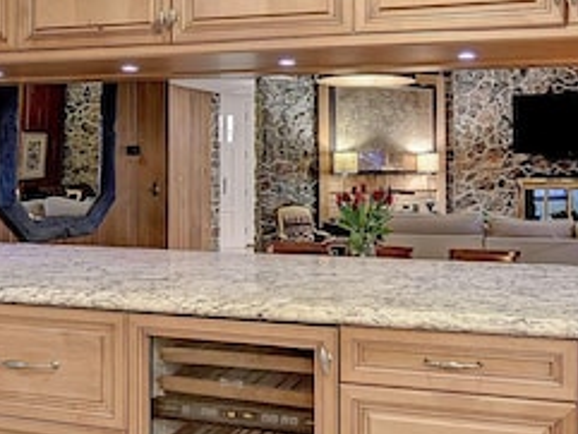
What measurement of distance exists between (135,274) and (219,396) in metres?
0.60

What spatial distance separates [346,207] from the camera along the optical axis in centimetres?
375

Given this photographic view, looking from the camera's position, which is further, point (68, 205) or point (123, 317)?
point (68, 205)

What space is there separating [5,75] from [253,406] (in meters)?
1.73

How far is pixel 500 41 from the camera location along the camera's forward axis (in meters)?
2.19

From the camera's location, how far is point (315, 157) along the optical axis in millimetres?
8818

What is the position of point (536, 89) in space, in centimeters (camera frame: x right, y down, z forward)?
(271, -138, 872)

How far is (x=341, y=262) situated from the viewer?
9.87ft

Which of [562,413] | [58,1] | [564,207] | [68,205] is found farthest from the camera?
[564,207]

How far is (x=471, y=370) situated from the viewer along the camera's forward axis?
1831 millimetres

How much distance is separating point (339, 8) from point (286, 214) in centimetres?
564

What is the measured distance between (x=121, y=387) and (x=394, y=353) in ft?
2.52

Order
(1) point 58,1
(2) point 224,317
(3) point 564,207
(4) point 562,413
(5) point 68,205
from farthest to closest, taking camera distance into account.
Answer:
(3) point 564,207
(5) point 68,205
(1) point 58,1
(2) point 224,317
(4) point 562,413

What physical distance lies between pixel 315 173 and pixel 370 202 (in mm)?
4855

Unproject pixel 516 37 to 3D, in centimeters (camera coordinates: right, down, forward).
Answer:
(61, -48, 215)

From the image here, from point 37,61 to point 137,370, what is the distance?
1.16 metres

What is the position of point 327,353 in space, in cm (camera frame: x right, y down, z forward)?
(10, 34, 196)

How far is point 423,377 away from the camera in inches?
73.8

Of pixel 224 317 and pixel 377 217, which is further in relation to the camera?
pixel 377 217

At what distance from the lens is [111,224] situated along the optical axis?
12.2 feet

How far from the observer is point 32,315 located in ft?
7.50

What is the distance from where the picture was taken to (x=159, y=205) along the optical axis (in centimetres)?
387

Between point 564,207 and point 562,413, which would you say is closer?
point 562,413
